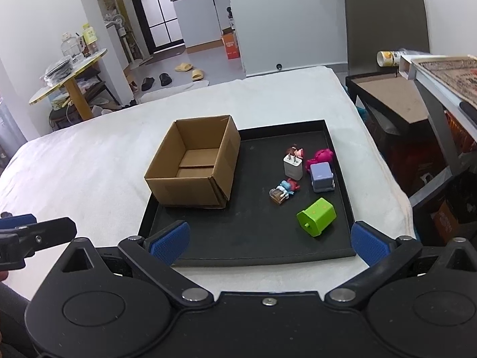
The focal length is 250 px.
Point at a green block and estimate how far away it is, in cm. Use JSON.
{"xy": [317, 217], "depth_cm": 39.7}
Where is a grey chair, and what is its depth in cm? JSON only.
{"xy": [383, 18], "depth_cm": 80.4}
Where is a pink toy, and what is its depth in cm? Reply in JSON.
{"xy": [321, 156], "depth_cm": 51.3}
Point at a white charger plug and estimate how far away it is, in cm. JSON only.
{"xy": [293, 167], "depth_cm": 50.1}
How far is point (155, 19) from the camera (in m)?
2.734
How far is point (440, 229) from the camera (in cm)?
71.5
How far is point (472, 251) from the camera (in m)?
0.064
